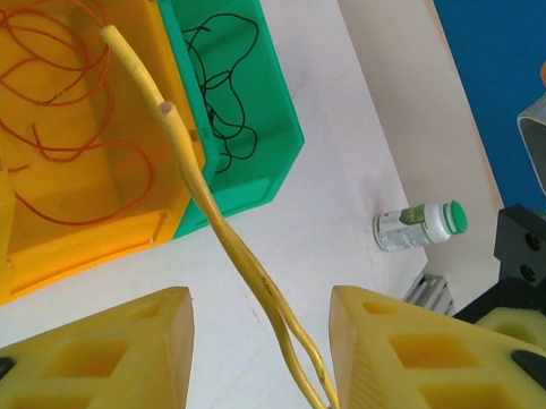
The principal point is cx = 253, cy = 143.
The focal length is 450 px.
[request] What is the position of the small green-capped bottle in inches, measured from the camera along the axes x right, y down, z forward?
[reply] (8.2, 4.0, 21.6)
